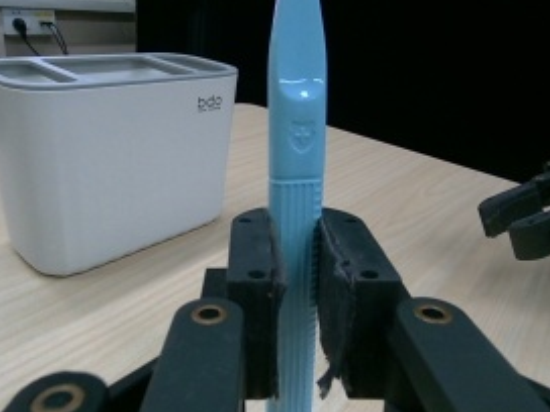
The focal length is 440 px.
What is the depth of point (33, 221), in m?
0.241
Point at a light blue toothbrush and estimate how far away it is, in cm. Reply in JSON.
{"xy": [296, 174], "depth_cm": 8.4}
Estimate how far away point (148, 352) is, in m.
0.215
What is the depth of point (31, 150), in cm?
21.9
